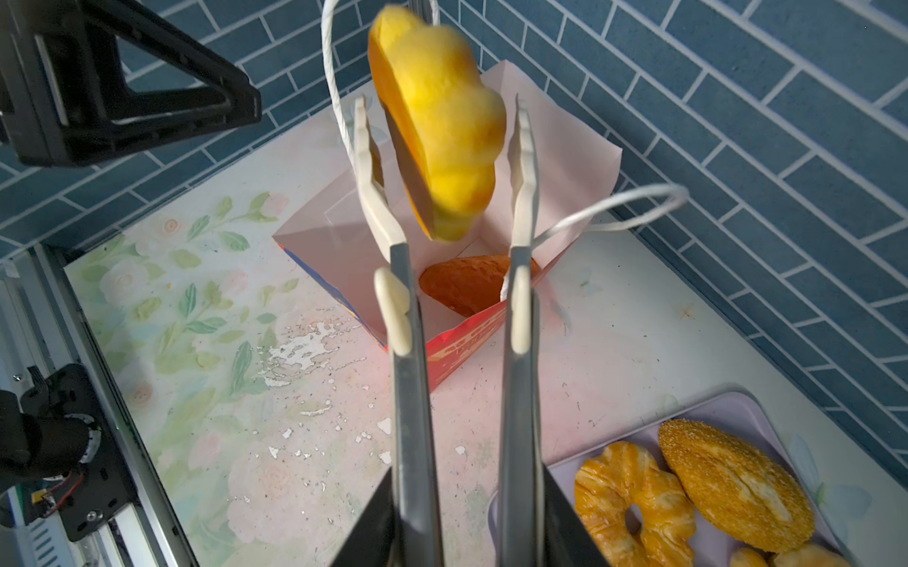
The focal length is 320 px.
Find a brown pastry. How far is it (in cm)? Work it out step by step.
Location: (742, 491)
Edges: (708, 519), (758, 449)
Size in pixels = √((758 − 708)² + (519 − 449)²) = 86 px
Physical size ≈ 9.6 cm
Distance = focal length × physical size / size in pixels = 320 × 9.6 / 86 = 35.7 cm
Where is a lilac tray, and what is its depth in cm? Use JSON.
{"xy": [733, 412], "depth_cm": 42.4}
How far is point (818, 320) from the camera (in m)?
0.383
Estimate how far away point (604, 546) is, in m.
0.346
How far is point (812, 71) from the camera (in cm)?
27.0
